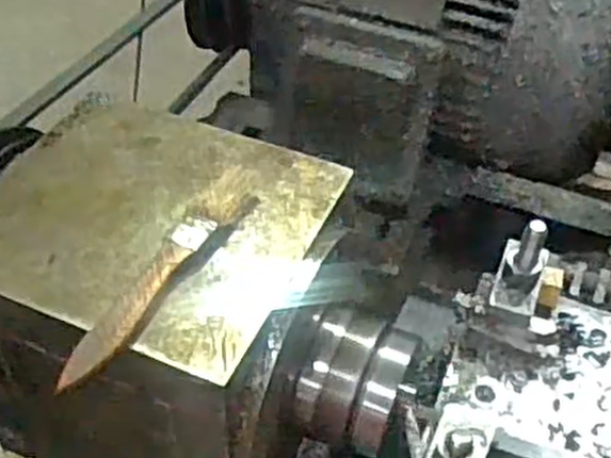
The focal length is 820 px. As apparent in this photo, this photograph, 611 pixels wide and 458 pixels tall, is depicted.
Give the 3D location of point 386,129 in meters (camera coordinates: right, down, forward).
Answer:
(0.061, -0.075, 0.625)

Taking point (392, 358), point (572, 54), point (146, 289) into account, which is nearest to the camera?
point (146, 289)

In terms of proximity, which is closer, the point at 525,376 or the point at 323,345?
the point at 323,345

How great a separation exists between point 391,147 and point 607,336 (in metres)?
0.219

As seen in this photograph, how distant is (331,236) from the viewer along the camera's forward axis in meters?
0.432

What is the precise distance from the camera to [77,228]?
420 mm

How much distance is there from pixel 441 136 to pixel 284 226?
0.954ft

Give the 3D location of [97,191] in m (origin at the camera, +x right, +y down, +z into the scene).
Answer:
(-0.112, -0.020, 0.440)

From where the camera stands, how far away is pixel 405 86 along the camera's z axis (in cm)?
60.6

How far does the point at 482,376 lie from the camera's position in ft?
1.568

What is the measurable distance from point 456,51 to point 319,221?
0.269 meters

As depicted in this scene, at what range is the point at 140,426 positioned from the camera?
430mm

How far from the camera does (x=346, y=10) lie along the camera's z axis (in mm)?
648

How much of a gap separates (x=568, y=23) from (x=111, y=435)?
432 millimetres

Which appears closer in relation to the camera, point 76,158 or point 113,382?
point 113,382

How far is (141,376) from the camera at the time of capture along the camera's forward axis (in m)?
0.400

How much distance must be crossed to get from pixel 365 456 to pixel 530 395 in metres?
0.113

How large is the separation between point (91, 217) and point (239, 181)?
0.261 feet

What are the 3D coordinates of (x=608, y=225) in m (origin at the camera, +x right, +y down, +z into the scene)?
(0.308, -0.004, 0.851)

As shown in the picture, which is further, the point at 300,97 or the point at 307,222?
the point at 300,97

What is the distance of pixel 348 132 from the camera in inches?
24.83

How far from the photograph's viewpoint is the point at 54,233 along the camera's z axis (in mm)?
417

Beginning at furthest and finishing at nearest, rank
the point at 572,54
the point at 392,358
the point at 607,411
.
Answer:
the point at 572,54, the point at 607,411, the point at 392,358
